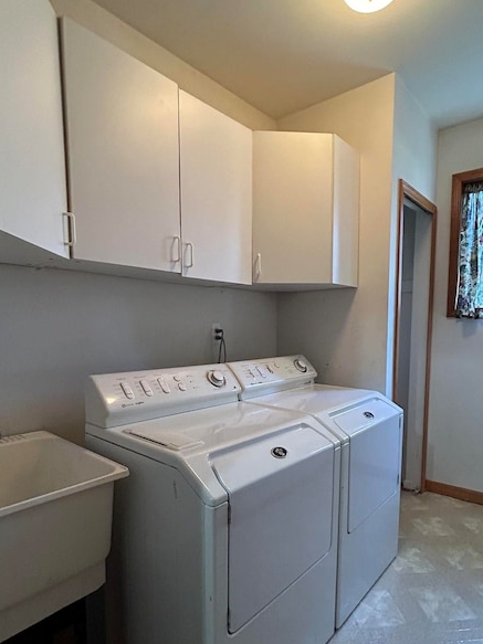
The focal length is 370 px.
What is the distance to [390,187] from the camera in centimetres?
217

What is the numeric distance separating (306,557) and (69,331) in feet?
4.39

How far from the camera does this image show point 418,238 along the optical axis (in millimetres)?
2826

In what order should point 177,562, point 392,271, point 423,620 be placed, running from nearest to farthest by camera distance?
1. point 177,562
2. point 423,620
3. point 392,271

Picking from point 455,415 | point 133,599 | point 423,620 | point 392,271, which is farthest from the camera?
point 455,415

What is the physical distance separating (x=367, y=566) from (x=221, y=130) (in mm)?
2219

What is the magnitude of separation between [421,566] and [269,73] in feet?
9.40

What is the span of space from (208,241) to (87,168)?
0.59 m

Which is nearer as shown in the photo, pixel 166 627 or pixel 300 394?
pixel 166 627

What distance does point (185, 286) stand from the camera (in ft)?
7.00

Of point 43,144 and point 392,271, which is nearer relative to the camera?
point 43,144

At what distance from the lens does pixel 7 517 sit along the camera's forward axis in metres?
0.84

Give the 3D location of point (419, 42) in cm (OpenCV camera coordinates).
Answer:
(88, -135, 195)

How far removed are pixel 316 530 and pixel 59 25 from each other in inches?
76.5

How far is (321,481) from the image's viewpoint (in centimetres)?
129

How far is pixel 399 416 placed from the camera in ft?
6.15

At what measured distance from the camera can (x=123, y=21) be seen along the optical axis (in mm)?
1894

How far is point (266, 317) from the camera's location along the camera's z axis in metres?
2.65

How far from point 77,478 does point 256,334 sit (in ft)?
5.18

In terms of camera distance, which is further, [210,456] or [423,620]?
[423,620]

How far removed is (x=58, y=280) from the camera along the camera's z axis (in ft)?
5.41

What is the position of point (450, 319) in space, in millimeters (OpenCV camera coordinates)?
(1570, 0, 2695)

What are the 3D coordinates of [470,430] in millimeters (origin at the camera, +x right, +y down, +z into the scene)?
(1700, 811, 2555)
